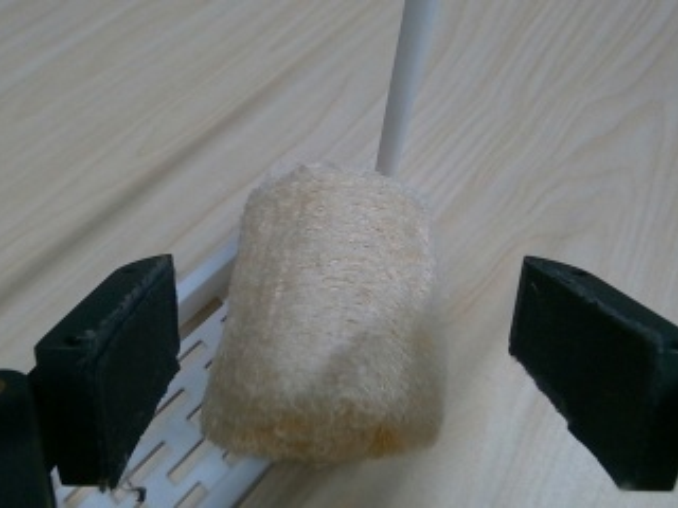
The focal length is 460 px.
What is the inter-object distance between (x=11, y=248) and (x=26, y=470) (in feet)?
0.565

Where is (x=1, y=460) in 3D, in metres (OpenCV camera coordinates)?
(-0.038, 0.023, 0.049)

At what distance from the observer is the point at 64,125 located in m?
0.219

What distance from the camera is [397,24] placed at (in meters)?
0.273

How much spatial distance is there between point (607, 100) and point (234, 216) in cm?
20.6

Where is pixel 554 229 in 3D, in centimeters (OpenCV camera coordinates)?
(9.3, -1.1, 20.7)

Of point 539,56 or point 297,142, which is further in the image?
point 539,56

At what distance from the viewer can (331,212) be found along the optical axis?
12.3cm

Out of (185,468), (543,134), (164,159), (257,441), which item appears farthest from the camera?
(543,134)

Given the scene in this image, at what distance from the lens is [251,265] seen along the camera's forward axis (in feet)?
0.406

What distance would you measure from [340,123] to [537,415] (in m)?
0.154

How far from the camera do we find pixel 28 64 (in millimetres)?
239

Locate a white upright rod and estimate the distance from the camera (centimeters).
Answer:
[407, 85], 13.2 centimeters

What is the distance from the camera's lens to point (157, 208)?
198 millimetres

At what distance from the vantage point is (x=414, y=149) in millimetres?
225

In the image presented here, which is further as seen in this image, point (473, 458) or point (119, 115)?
point (119, 115)

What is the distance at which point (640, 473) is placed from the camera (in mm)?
73

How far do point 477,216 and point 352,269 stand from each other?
0.361ft
